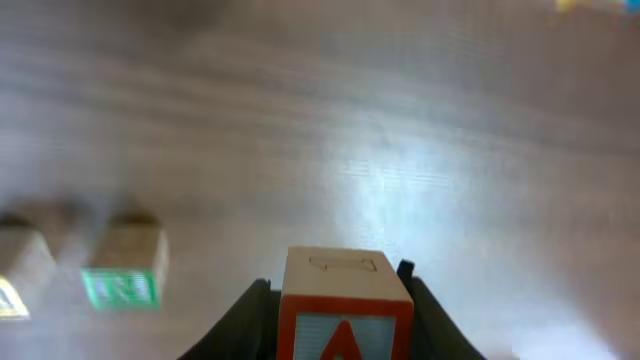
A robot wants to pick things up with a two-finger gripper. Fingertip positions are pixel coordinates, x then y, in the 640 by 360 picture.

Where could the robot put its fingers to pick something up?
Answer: [[81, 258], [189, 258]]

